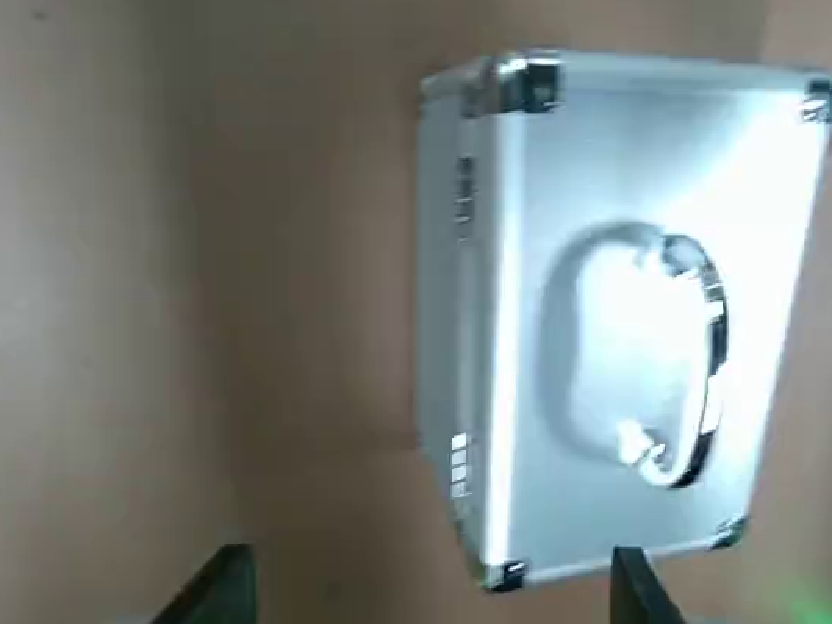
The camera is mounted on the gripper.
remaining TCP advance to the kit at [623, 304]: 12 cm.
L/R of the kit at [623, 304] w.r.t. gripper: Right.
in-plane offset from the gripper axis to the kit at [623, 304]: 7 cm to the right; 6 cm up.
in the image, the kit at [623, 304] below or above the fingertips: Above.
